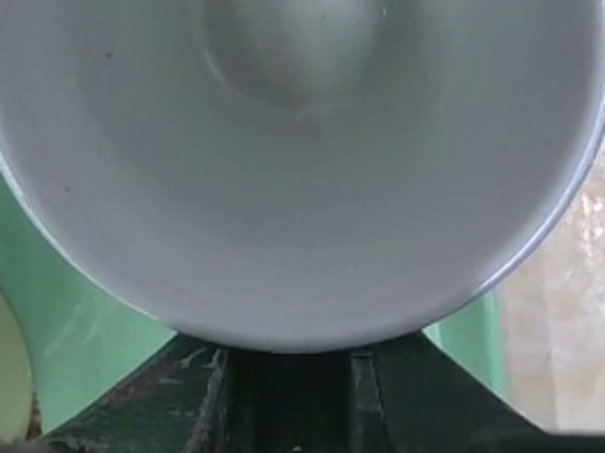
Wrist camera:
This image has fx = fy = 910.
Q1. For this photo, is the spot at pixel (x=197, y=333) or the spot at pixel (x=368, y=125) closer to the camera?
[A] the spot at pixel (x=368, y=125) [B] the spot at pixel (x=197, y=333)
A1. [B] the spot at pixel (x=197, y=333)

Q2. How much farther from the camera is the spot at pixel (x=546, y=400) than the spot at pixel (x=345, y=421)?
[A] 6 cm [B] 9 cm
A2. [B] 9 cm

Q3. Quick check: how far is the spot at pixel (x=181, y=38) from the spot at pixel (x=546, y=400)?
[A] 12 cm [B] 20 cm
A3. [A] 12 cm

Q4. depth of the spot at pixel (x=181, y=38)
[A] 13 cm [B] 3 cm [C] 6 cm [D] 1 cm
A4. [A] 13 cm

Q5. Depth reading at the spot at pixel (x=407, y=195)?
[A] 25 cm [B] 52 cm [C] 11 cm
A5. [C] 11 cm

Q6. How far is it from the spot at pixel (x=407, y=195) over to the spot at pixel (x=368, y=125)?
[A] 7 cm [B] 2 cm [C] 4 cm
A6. [B] 2 cm

